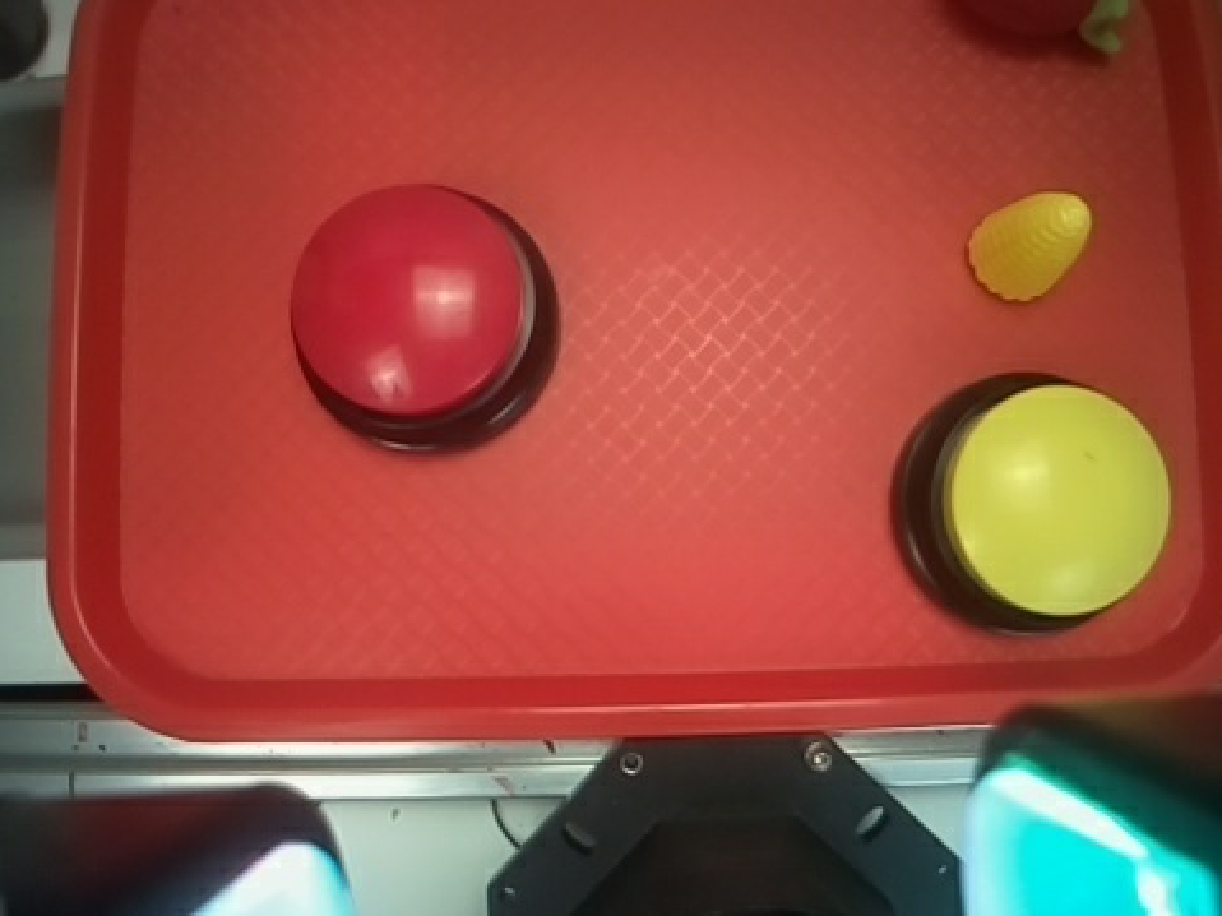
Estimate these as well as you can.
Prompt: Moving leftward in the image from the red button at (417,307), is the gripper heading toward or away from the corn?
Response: away from

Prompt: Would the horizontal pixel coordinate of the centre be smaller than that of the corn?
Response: yes

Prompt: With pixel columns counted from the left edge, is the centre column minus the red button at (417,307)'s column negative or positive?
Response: positive

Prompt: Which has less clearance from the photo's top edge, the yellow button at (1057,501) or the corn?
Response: the corn

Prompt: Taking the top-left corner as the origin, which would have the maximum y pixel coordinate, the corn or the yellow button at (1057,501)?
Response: the yellow button

